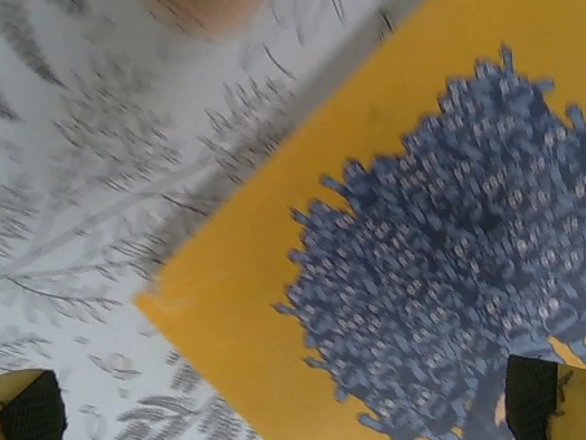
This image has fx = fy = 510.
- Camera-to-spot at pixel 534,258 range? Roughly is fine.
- 0.12 m.
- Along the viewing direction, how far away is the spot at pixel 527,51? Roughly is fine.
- 0.12 m.
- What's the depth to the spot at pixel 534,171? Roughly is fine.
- 0.12 m.
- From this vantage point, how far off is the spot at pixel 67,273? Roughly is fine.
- 0.16 m.
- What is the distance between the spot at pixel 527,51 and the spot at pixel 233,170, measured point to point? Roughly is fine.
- 0.08 m.
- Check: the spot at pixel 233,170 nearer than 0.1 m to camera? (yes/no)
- No.
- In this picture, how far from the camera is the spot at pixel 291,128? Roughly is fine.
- 0.14 m.
